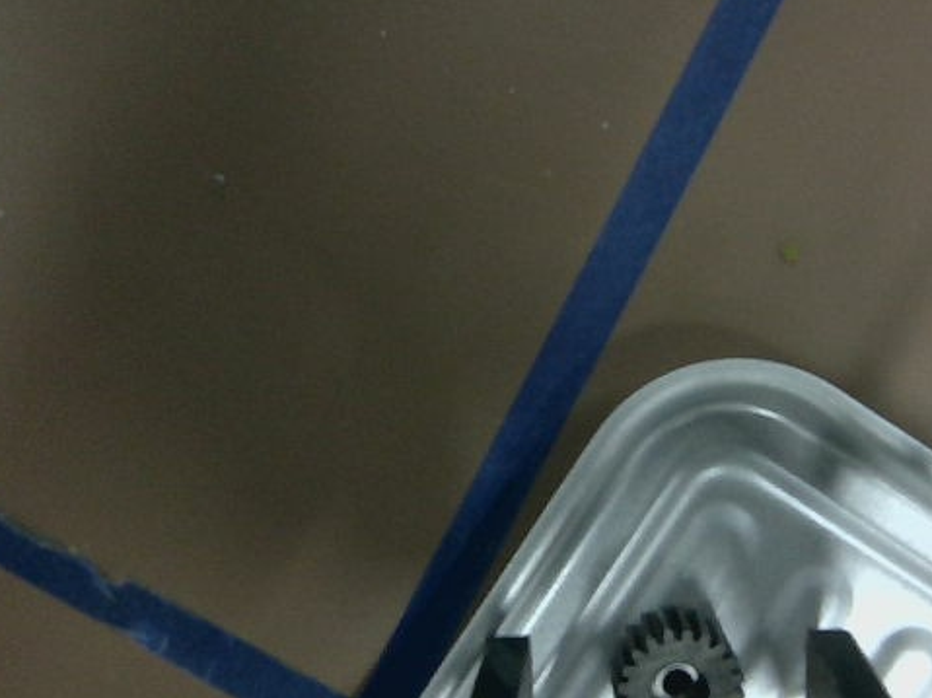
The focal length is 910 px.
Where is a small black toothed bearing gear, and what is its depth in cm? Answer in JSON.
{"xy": [678, 669], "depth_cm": 16.2}
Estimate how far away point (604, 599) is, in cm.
16.7
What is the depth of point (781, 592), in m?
0.168
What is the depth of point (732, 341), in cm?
16.8
